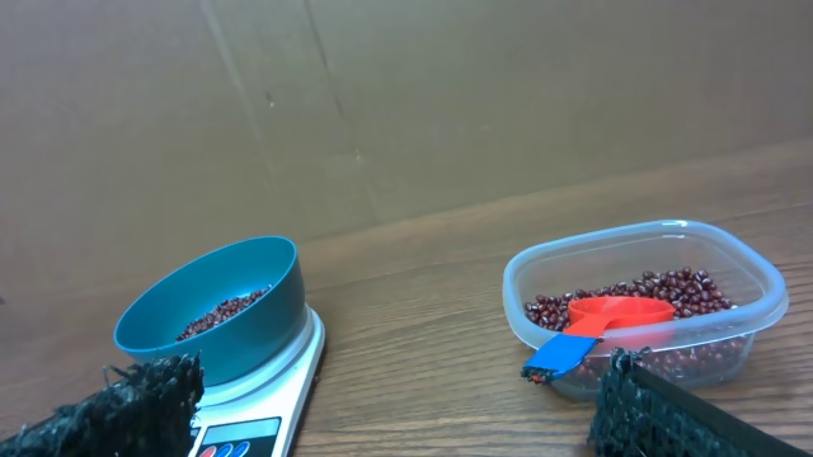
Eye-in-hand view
How should I move, left or right, to get my gripper in line with the bowl at pixel column 255, row 264?
Left
how far left right up down to get on the scale at pixel column 247, row 423
Use centimetres.
12.4 centimeters to the left, then 20.4 centimeters down
In the direction the gripper is pointing, how far off is the bowl at pixel column 255, row 264 (centimetres)?
Around 31.6 centimeters
7 centimeters forward along the gripper axis — would that still leave it short of the scale at pixel column 247, row 423?
Yes
